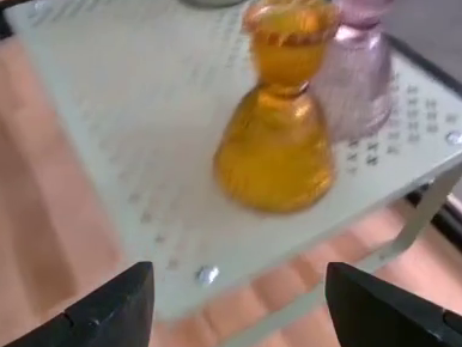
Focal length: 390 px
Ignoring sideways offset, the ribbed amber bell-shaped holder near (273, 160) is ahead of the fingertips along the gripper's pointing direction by 9.2 cm.
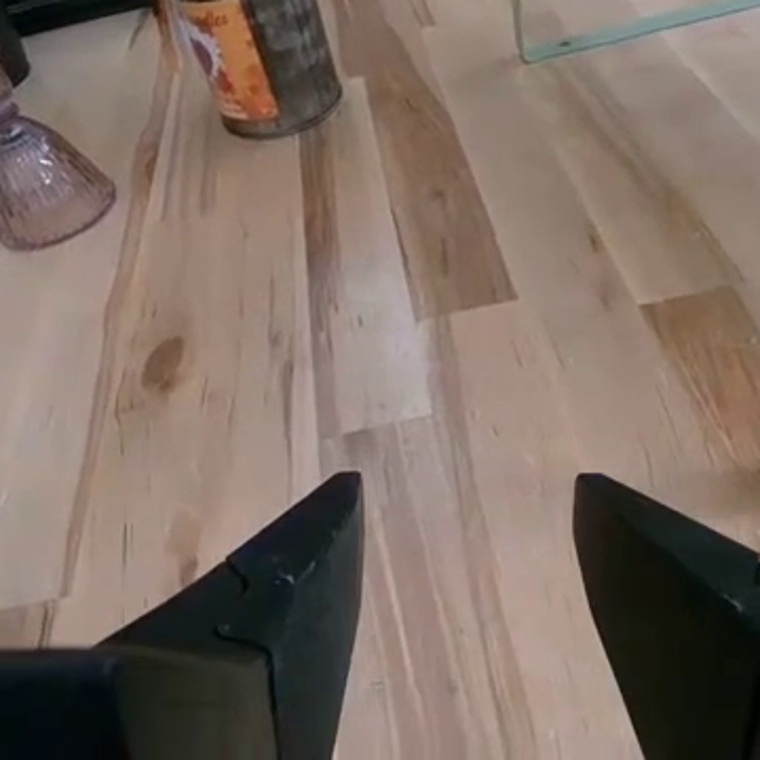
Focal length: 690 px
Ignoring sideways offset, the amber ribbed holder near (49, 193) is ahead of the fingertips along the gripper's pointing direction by 28.2 cm.
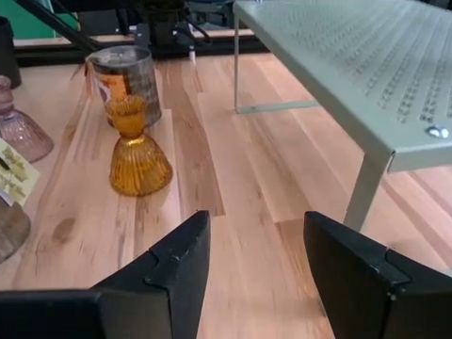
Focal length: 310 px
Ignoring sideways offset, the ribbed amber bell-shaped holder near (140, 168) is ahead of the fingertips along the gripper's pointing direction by 20.4 cm.
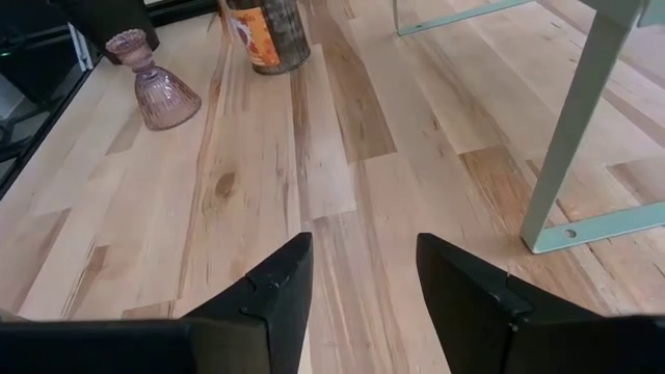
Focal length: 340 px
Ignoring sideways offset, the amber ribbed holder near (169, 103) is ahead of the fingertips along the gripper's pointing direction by 28.6 cm.
